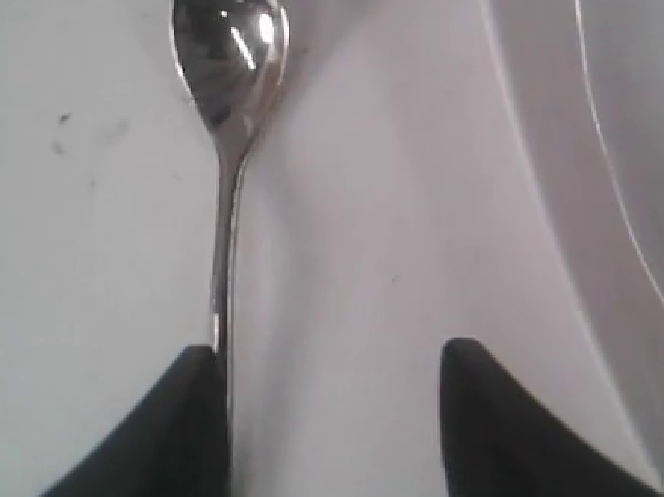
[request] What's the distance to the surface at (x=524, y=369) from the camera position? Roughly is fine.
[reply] Approx. 188 mm
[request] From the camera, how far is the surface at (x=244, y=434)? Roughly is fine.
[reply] Approx. 195 mm
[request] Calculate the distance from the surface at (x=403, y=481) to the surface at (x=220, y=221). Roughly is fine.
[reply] Approx. 84 mm
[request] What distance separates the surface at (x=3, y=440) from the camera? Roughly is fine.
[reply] Approx. 202 mm
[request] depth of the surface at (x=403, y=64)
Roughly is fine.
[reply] Approx. 207 mm
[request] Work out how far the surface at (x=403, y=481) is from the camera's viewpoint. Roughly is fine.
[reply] Approx. 189 mm
